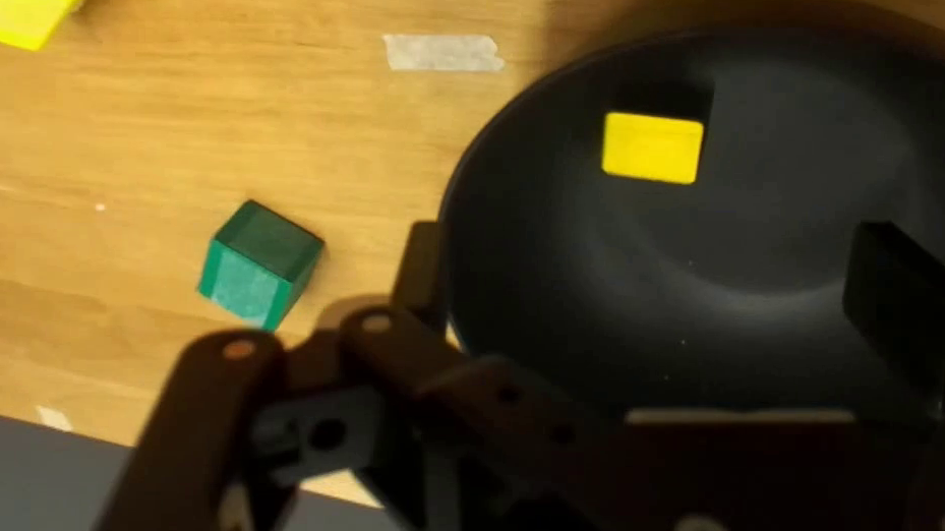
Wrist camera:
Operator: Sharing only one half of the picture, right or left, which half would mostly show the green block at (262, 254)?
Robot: left
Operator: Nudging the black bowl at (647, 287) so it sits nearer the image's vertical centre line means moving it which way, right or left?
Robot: left
